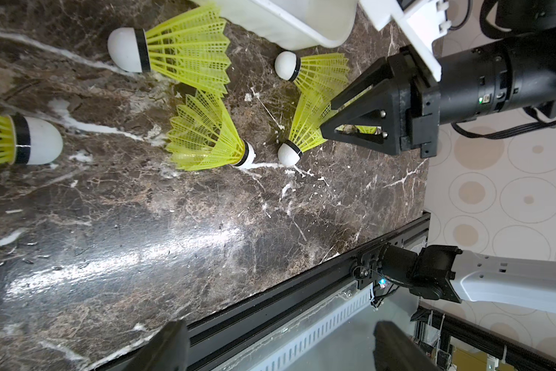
The end effector reaches the neon yellow-green plastic shuttlecock located at (316, 72) with its fingertips after moving 4.2 cm to the right, 7.2 cm up and 24.1 cm forward.
